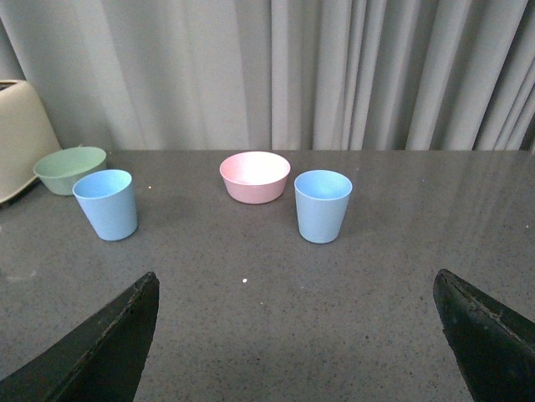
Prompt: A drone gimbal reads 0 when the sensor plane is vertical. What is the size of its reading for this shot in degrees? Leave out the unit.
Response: 33

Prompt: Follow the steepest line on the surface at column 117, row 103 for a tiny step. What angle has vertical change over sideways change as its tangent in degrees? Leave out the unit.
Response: 86

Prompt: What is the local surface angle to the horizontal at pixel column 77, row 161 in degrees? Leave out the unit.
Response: 42

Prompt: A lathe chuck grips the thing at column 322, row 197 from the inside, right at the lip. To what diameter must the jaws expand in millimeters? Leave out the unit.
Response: 72

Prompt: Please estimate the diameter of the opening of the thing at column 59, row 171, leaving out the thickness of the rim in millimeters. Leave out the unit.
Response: 112

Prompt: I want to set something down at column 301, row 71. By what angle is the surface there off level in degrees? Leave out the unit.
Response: 86

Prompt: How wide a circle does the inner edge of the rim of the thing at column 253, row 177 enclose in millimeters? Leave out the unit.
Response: 113

